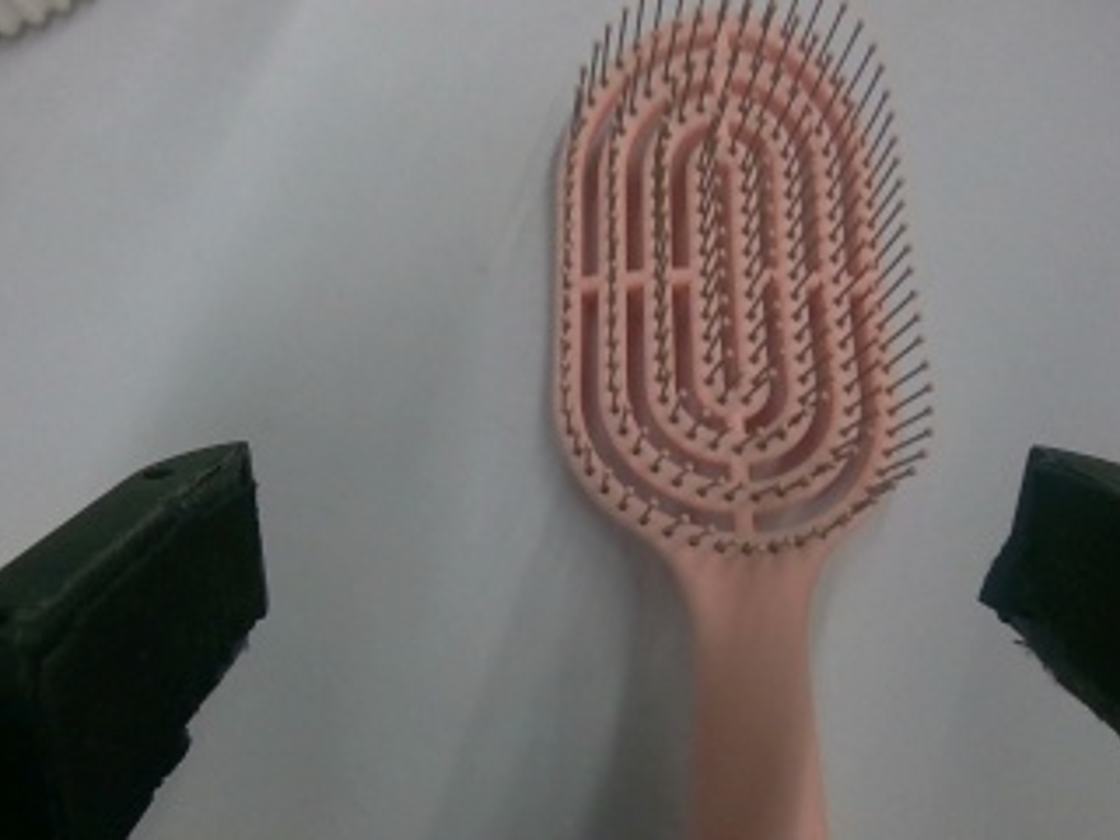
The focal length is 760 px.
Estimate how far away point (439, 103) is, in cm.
18.9
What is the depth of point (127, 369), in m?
0.175
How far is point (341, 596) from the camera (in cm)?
16.0
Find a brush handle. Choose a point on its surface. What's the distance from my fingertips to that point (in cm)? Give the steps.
Where the fingertips would meet: at (628, 471), depth ~ 11.4 cm
Brush handle: at (757, 761), depth ~ 12.7 cm
Forward = object depth - fingertip depth = 12.7 - 11.4 = 1.3 cm
Right of the fingertips ~ 2.3 cm
Down from the fingertips ~ 5.0 cm
Straight-line distance = sqrt(forward**2 + right**2 + down**2) = sqrt(1.3**2 + 2.3**2 + 5.0**2) = 5.7 cm
